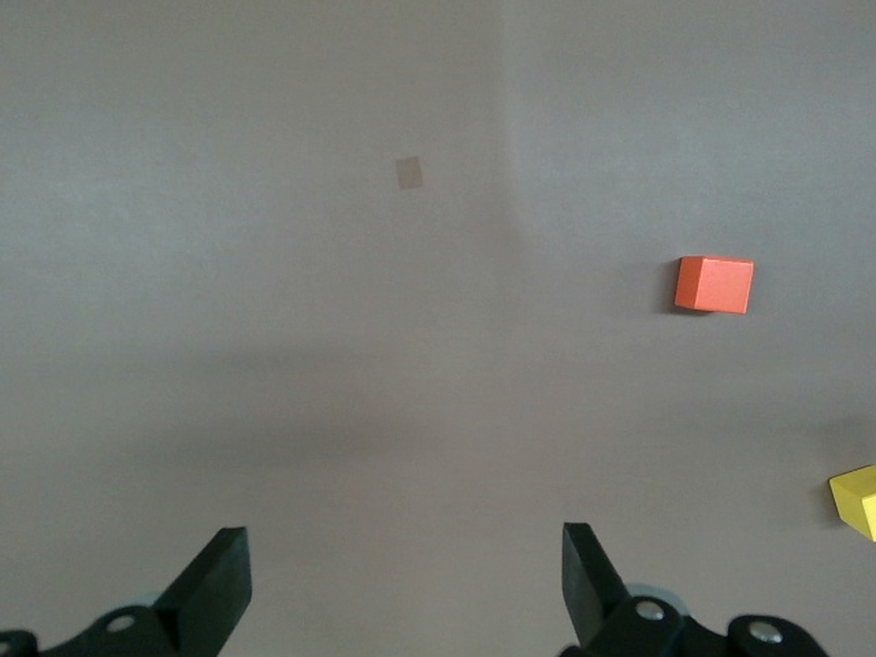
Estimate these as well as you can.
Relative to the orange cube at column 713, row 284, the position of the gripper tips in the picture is lower.
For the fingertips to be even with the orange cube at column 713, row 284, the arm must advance 13 in.
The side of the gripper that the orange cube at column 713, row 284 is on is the right.
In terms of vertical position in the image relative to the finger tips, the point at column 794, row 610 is further down.
